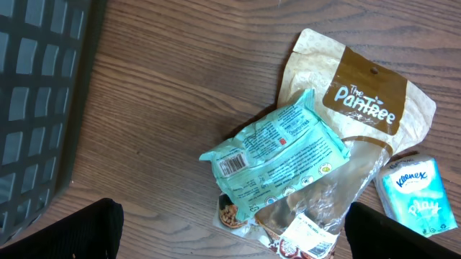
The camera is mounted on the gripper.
After mirroring the image left-to-right, which would appear higher, the teal packet at (287, 150) or the small Kleenex pack at (410, 189)?
The teal packet
Is the strip of image to the left of the small Kleenex pack at (410, 189) narrower than the strip to its right?
No
If a grasp were aimed at the exact centre of this view, on which side of the gripper would the small Kleenex pack at (410, 189) be, left or right?
Right
To drag a selection box from the center of the teal packet at (287, 150) to the center of the small Kleenex pack at (410, 189) in top-origin pixel coordinates, would the y displacement be positive or negative?
Positive
